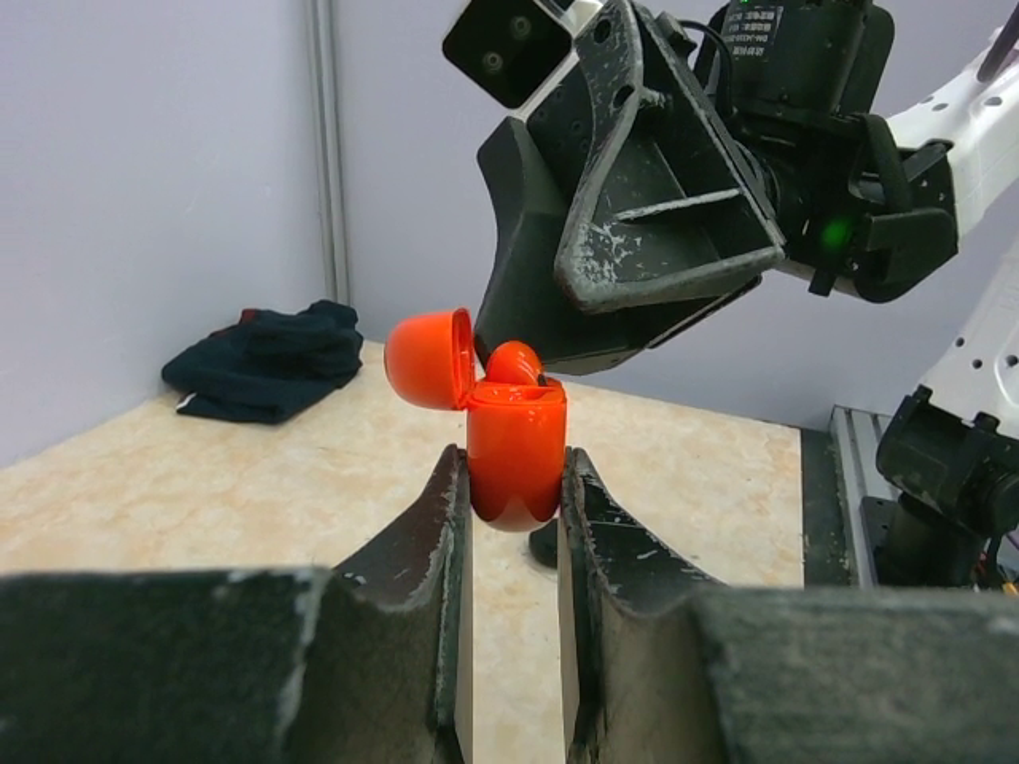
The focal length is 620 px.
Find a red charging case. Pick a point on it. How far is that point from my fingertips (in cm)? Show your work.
Where the fingertips would meet: pixel (521, 463), depth ≈ 14.9 cm
Red charging case: pixel (515, 406), depth ≈ 11.7 cm
Forward = object depth - fingertip depth = 11.7 - 14.9 = -3.2 cm
Right of the fingertips ≈ -0.1 cm
Down from the fingertips ≈ -1.5 cm
Distance = √(forward² + right² + down²) = √((-3.2)² + (-0.1)² + (-1.5)²) = 3.5 cm
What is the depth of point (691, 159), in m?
0.191
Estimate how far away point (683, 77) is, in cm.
19.6
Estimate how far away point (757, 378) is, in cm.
79.8
